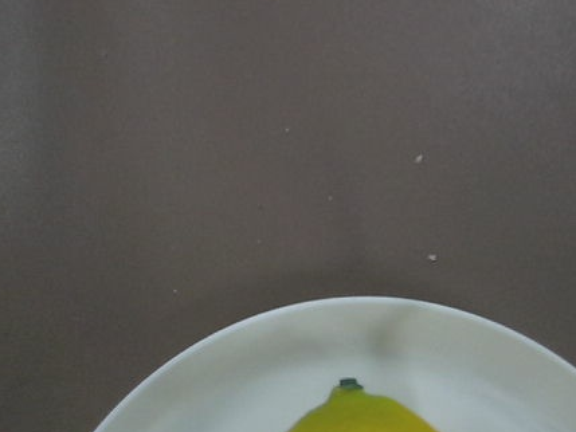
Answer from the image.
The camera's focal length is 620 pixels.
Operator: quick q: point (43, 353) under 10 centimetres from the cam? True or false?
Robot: false
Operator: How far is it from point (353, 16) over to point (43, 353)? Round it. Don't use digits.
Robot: fifteen centimetres
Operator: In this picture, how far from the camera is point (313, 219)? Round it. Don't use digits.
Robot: twenty centimetres
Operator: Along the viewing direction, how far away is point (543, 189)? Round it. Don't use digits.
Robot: twenty centimetres
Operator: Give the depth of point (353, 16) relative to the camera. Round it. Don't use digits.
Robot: twenty-two centimetres
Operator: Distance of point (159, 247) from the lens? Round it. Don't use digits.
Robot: twenty centimetres
